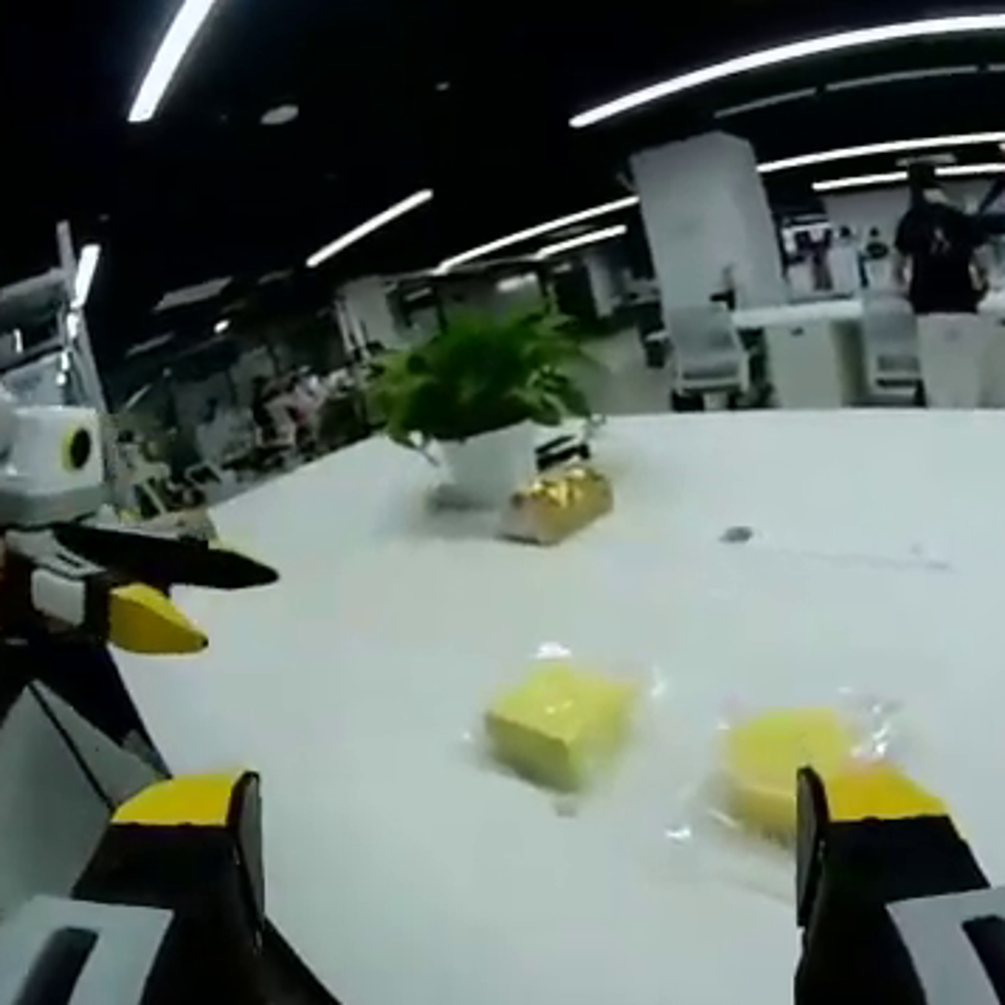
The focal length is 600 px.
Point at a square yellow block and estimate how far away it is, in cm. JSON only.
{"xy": [558, 724], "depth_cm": 37.7}
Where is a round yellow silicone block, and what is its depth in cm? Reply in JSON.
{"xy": [769, 744], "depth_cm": 30.8}
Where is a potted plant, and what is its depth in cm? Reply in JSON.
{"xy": [471, 392], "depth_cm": 85.9}
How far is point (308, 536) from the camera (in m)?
1.14
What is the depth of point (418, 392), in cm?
90.6
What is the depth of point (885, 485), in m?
0.68
